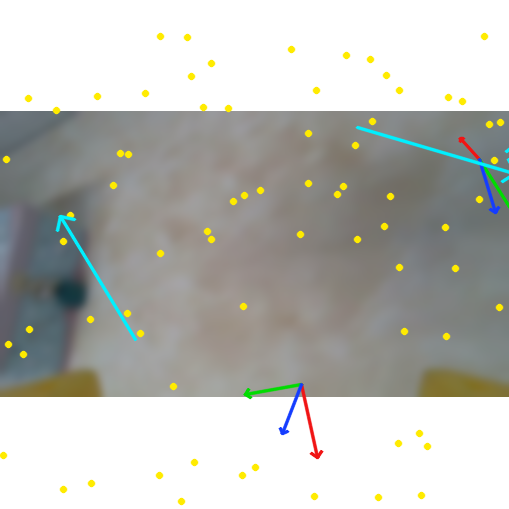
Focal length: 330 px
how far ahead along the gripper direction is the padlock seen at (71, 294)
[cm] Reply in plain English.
22.3 centimetres along the approach axis.

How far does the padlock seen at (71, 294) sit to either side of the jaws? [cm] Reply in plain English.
19.3 centimetres to the left to line up with the padlock seen at (71, 294).

